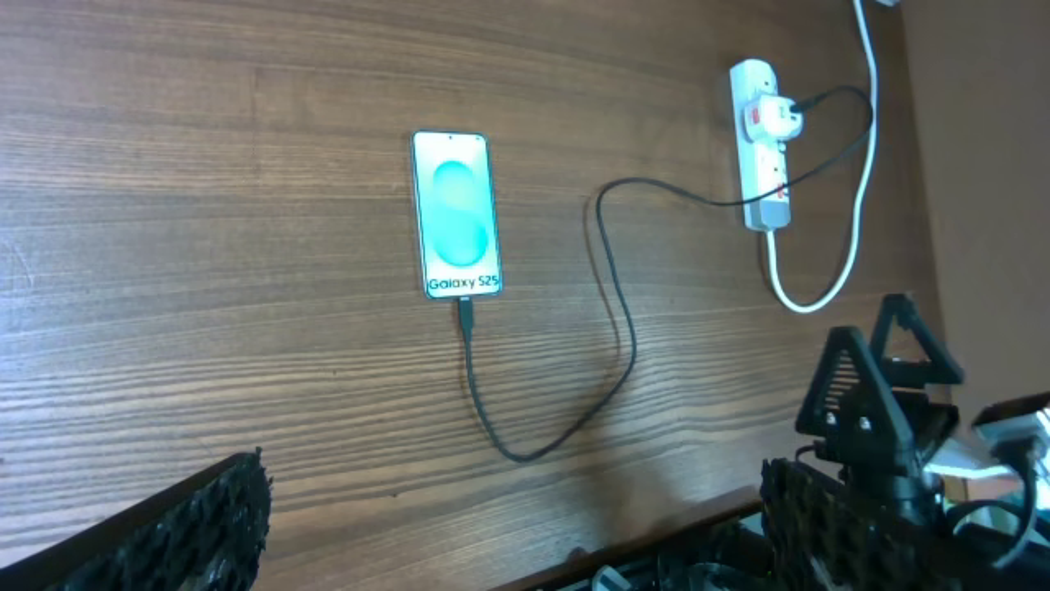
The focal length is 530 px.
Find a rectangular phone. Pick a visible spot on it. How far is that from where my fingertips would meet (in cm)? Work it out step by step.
Where the fingertips would meet: at (520, 485), depth ≈ 9.5 cm
Rectangular phone: at (450, 155), depth ≈ 46.8 cm
Forward = object depth - fingertip depth = 46.8 - 9.5 = 37.3 cm
Right of the fingertips ≈ -6.6 cm
Down from the fingertips ≈ -15.8 cm
Straight-line distance = √(forward² + right² + down²) = √(37.3² + (-6.6)² + (-15.8)²) = 41.0 cm
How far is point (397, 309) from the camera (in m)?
0.442
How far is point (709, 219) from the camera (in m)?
0.616
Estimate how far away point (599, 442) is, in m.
0.521
